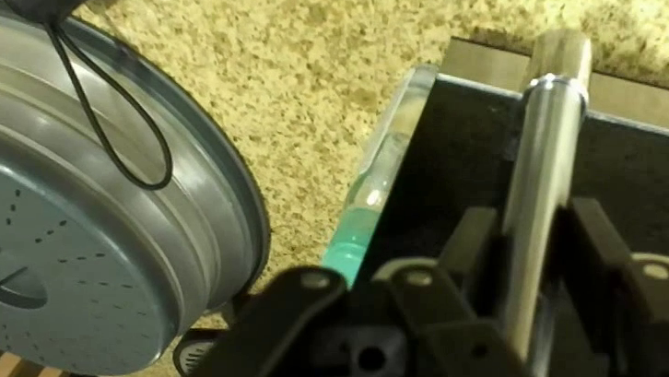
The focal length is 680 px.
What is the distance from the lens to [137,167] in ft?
1.180

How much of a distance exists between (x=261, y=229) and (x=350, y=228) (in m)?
0.188

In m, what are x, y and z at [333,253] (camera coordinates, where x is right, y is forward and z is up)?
(0.000, 0.244, -0.023)

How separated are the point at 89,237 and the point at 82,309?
0.076 meters

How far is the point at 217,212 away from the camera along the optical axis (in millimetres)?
395

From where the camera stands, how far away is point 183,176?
14.80 inches

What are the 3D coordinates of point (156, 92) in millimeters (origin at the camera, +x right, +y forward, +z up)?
(-93, 368, 51)

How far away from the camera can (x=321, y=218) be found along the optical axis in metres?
0.412

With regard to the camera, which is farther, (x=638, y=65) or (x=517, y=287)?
(x=638, y=65)

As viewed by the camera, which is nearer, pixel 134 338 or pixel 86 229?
pixel 86 229

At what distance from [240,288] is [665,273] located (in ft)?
1.239

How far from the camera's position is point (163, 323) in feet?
1.284

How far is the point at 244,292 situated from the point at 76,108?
0.187 metres

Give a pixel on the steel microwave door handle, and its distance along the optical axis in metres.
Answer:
(556, 106), 0.175 metres

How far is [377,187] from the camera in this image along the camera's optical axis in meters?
0.255

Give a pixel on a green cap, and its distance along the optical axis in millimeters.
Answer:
[350, 253], 239 millimeters

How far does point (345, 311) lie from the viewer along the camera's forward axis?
0.116m

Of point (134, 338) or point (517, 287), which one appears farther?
point (134, 338)

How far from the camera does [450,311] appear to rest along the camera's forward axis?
0.368 feet
